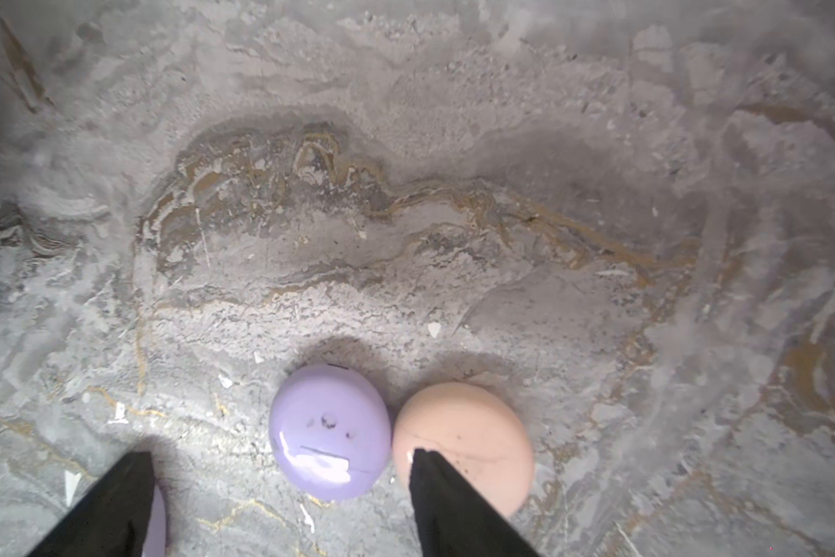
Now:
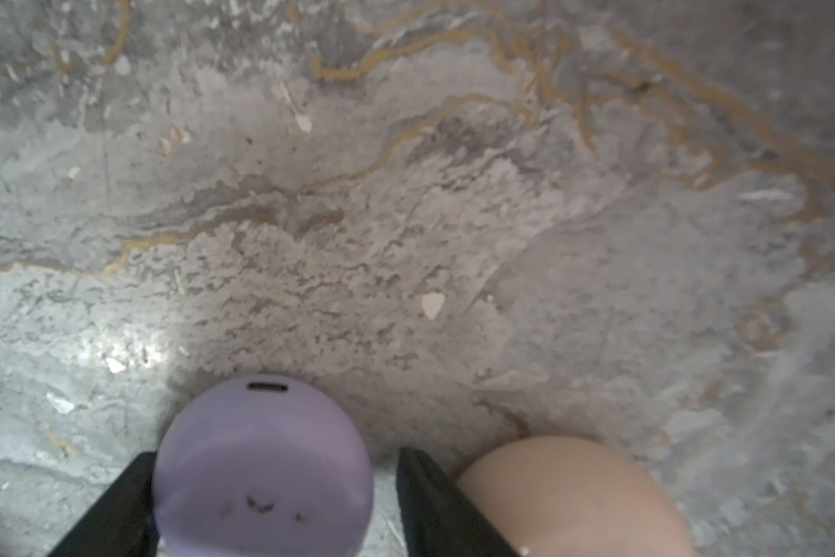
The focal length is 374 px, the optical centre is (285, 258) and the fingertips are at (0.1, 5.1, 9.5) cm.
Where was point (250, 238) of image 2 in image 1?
[334, 290]
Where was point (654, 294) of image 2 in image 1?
[563, 327]
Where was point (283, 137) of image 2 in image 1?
[352, 241]
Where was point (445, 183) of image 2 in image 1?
[435, 264]
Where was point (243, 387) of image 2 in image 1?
[322, 365]
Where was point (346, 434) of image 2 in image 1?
[377, 402]
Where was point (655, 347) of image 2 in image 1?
[571, 360]
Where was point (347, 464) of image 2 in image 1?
[376, 418]
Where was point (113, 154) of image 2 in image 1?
[271, 248]
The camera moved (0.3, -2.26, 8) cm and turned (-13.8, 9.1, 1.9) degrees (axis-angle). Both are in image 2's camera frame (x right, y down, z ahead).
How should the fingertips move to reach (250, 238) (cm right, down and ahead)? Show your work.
Same point in image 1: (334, 290)
Lens distortion: small, but non-square pixels can throw off triangulation
Depth ≈ 8.3 cm
Right of the camera = (x − centre x) × depth / focal length = (250 − 285) × 8.3 / 374 = -0.8 cm
Down from the camera = (y − centre y) × depth / focal length = (238 − 258) × 8.3 / 374 = -0.4 cm
From the fingertips = (right, down, depth) − fingertips = (-0.8, -0.4, 8.3) − (0.1, 5.1, 9.5) = (-0.9, -5.5, -1.2) cm
Would the fingertips close on that exact spot? no
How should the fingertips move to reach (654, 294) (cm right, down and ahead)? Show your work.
Same point in image 1: (563, 327)
Lens distortion: small
With the camera's turn undone = (563, 327) rotated by (13.8, -9.1, -1.9) degrees = (478, 226)
Parallax in x = 478 − 654 = -176 px
Pixels from centre = 478 − 285 = 193 px
Depth = (focal length × move right − pixels from centre × move ahead) / parallax = (374 × 0.3 − 193 × 8) / (-176) = (112.2 − 1544) / (-176) = -1431.8 / (-176) = 8.1 cm
Right of the camera = (x − centre x) × depth / focal length = (654 − 285) × 8.1 / 374 = 8.0 cm
Down from the camera = (y − centre y) × depth / focal length = (294 − 258) × 8.1 / 374 = 0.8 cm
From the fingertips = (right, down, depth) − fingertips = (8.0, 0.8, 8.1) − (0.1, 5.1, 9.5) = (7.9, -4.3, -1.4) cm
Would the fingertips close on that exact spot? no
